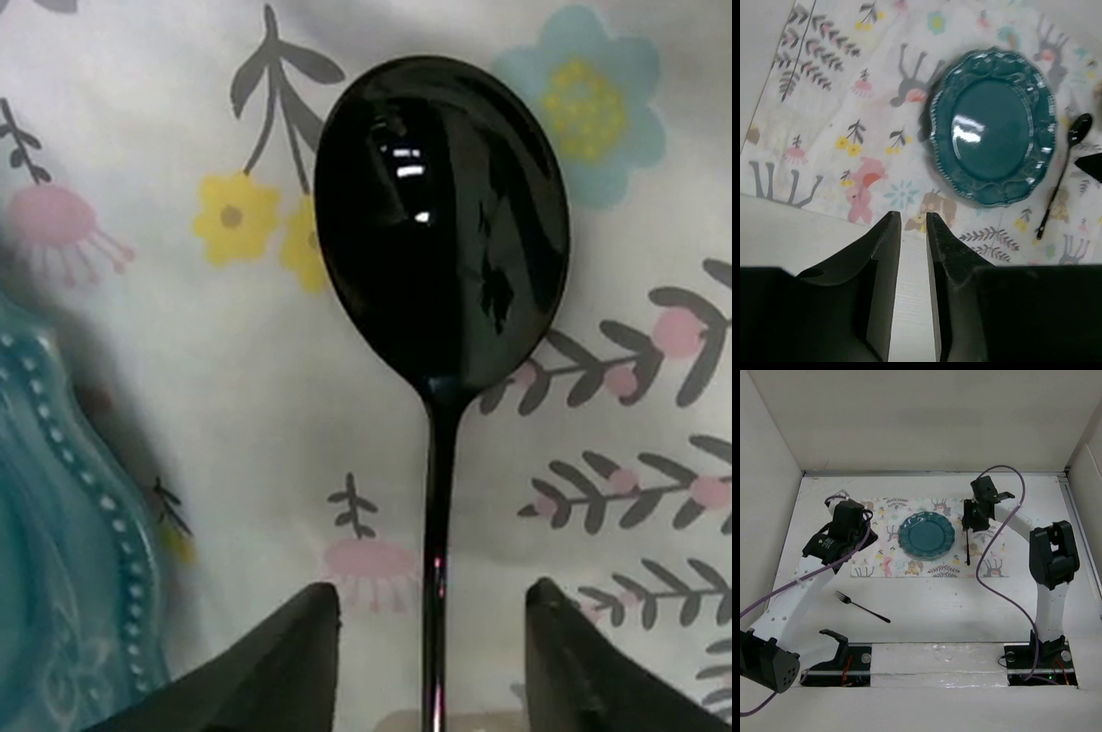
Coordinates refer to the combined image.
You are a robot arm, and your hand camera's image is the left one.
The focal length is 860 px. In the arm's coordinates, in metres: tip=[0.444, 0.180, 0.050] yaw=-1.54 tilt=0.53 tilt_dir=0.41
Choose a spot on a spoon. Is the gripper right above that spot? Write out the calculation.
Spoon: at (439, 285)
Going straight down, the gripper lands at: (445, 566)
Gap right in the picture ≈ 0.004 m
Gap up in the picture ≈ 0.054 m
Picture right, in the arm's axes = (cos(yaw), sin(yaw)) = (cos(-1.54), sin(-1.54)) = (0.031, -1.000)
Picture up, in the arm's axes = (-sin(yaw), cos(yaw)) = (1.000, 0.031)
Move = gap right × picture right + gap up × picture up = 0.004 × (0.031, -1.000) + 0.054 × (1.000, 0.031) = (0.054, -0.002) m
New position = tip + move = (0.444, 0.180) + (0.054, -0.002) = (0.498, 0.178) m
Length of the move = √(0.054² + (-0.002)²) = 0.054 m
Lined up (within 0.02 m)? 0.054 ≥ 0.02, so no
